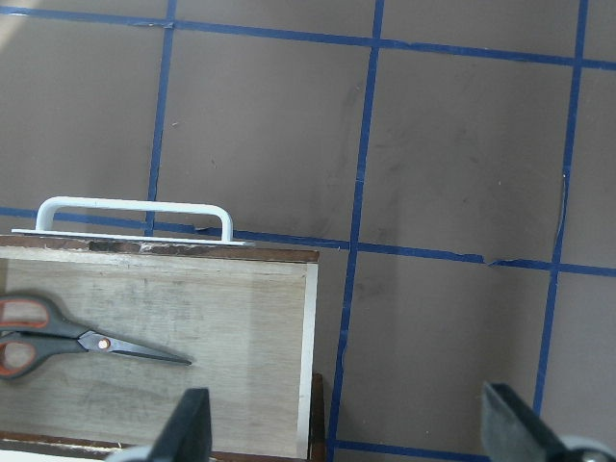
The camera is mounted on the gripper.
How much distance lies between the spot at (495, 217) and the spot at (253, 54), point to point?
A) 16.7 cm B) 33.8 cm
B

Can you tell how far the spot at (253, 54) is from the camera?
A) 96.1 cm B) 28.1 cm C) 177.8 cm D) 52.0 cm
D

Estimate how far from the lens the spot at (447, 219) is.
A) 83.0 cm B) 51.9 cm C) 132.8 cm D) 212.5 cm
B

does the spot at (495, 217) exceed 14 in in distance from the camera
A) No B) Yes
B

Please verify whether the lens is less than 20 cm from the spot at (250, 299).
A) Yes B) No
B

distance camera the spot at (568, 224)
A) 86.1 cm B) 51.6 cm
B

